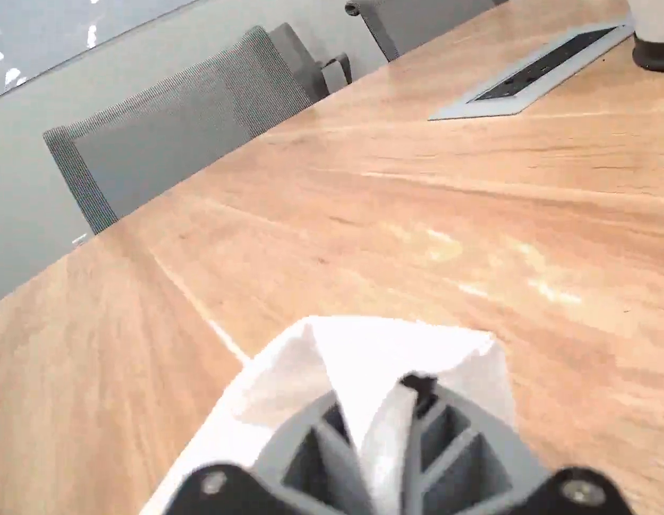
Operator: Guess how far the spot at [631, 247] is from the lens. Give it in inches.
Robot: Close to 7.4 inches.
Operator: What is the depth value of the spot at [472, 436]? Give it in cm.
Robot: I'd say 8.5 centimetres.
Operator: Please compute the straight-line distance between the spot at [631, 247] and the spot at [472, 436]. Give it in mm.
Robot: Around 142 millimetres.
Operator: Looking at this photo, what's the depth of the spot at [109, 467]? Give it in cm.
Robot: Roughly 23.2 centimetres.
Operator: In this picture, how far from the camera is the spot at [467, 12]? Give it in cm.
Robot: It's roughly 119.5 centimetres from the lens.
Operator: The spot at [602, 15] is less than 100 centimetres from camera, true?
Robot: Yes.
